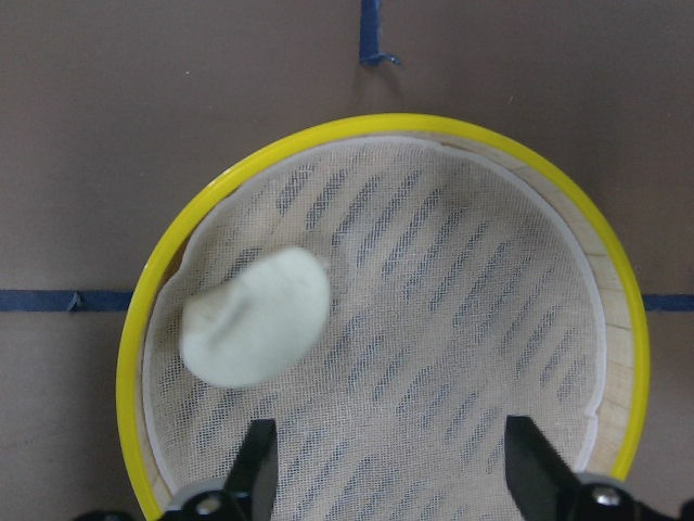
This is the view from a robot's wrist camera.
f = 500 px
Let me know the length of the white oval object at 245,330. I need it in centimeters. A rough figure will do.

7

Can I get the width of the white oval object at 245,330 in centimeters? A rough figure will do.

5

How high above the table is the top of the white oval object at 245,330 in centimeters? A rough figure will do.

4

